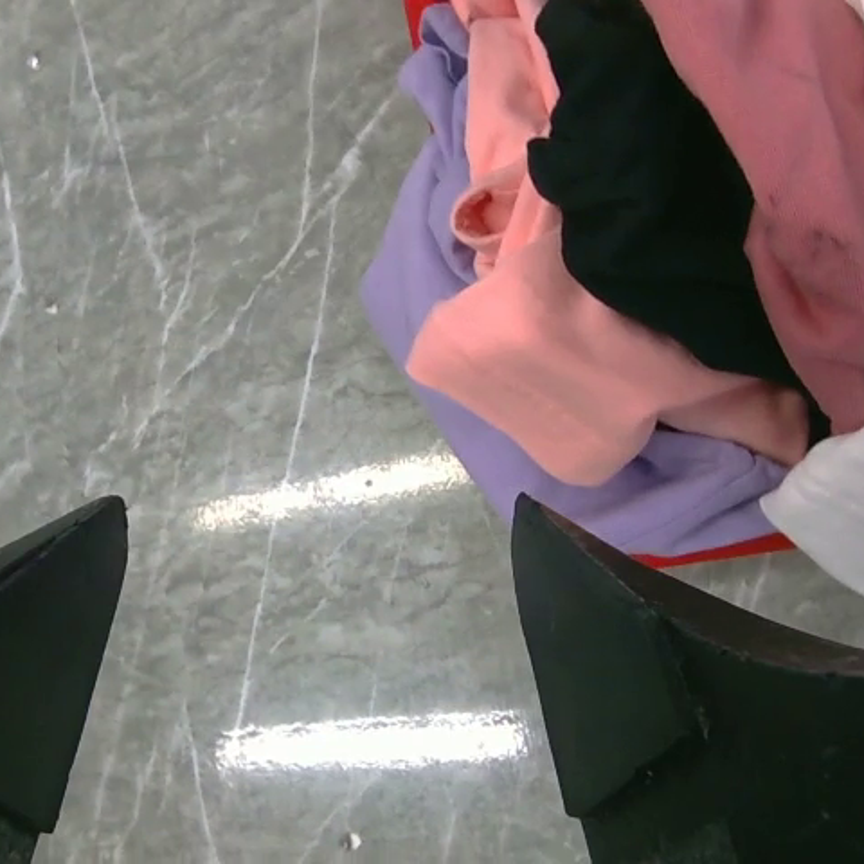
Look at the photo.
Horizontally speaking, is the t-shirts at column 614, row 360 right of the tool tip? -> yes
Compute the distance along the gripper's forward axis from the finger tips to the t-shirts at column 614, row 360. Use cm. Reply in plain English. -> 6.6 centimetres along the approach axis.
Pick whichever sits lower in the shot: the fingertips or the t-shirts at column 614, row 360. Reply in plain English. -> The fingertips are lower in the shot.
